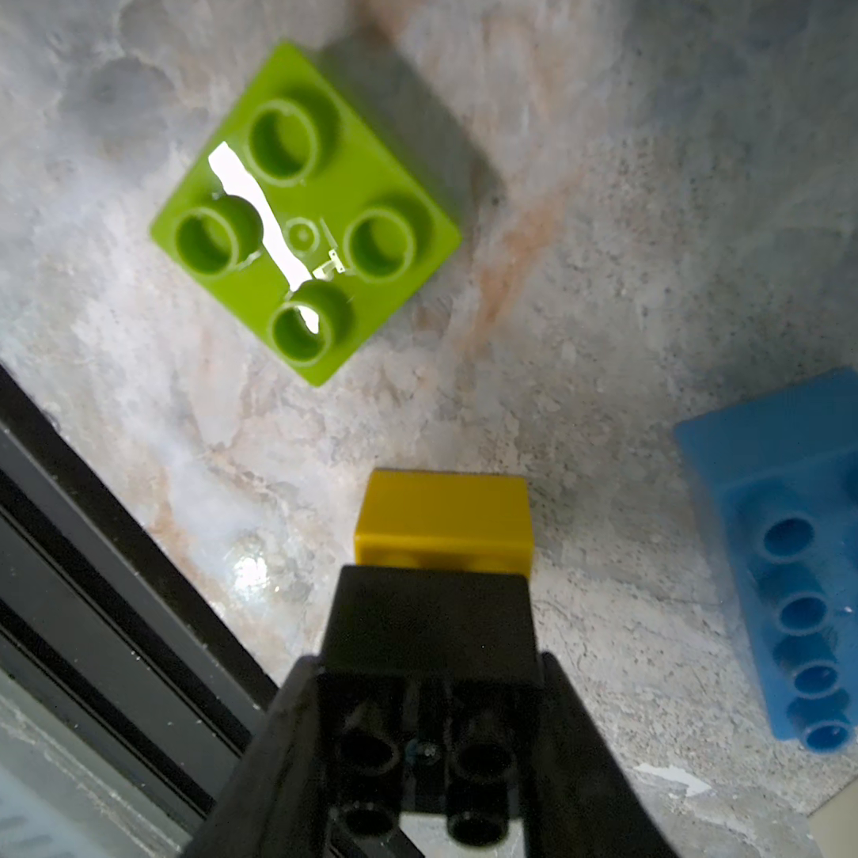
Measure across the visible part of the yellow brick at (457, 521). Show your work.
True span ≈ 3.2 cm
Edge pixels: (360, 515), (531, 527)
Apparent span = √((531 − 360)² + (527 − 515)²) = 171 px
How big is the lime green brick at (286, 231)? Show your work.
True span ≈ 3.0 cm
Edge pixels: (220, 301), (378, 136)
Apparent span = √((378 − 220)² + (301 − 136)²) = 228 px
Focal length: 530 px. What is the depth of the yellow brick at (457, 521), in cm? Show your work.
Distance = focal length × true span ÷ apparent span = 530 × 3.2 ÷ 171 = 9.9 cm
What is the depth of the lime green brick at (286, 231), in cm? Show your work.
Distance = focal length × true span ÷ apparent span = 530 × 3.0 ÷ 228 = 7.0 cm
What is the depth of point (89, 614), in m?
0.131
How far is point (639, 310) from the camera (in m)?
0.091
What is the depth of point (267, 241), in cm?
7.0
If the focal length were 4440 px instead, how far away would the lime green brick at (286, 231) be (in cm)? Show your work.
Distance = focal length × true span ÷ apparent span = 4440 × 3.0 ÷ 228 = 58.4 cm
